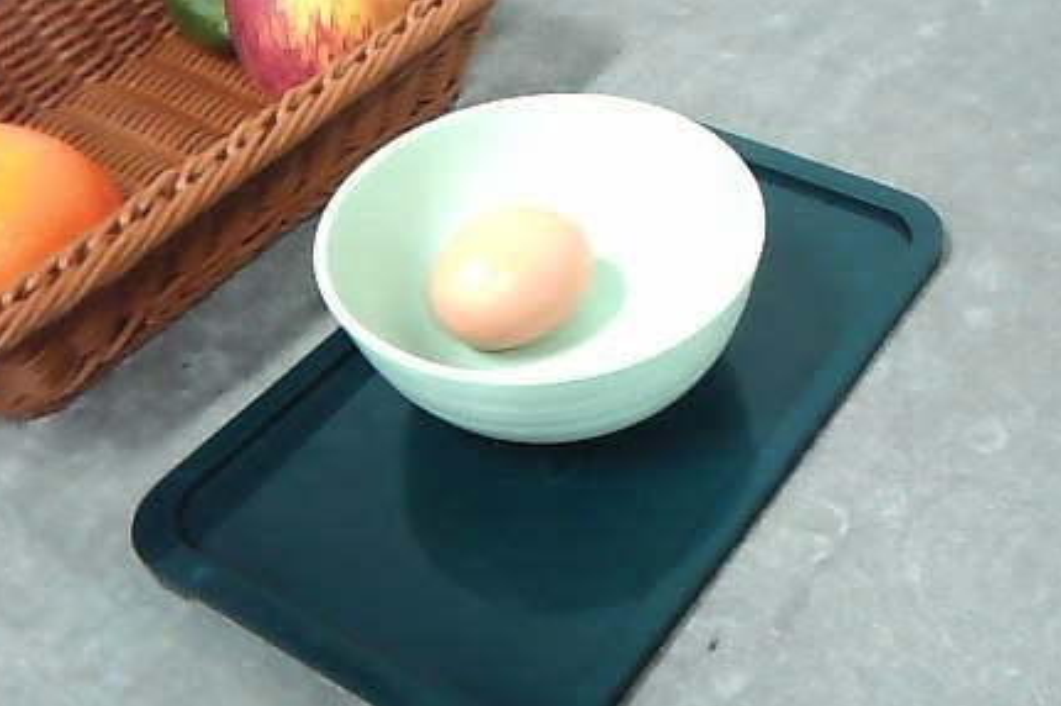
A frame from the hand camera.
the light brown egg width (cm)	5.6
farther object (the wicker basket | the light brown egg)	wicker basket
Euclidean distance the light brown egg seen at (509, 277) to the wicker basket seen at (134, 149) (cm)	21.3
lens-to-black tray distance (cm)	32.8
